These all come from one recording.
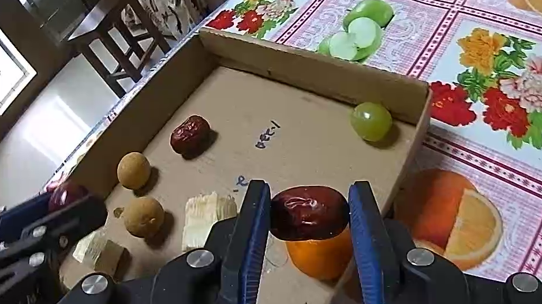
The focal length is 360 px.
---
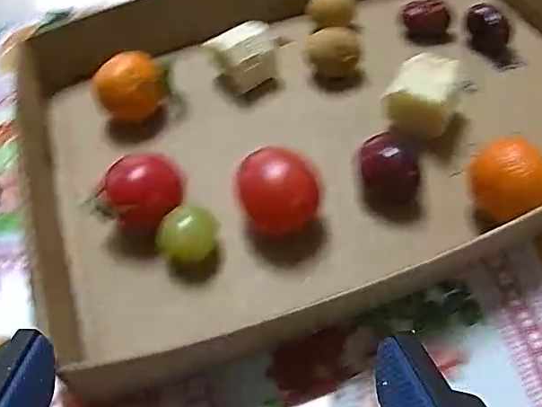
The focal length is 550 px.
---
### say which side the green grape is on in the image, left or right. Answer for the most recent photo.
left

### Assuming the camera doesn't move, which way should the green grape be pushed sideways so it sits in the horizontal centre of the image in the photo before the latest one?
left

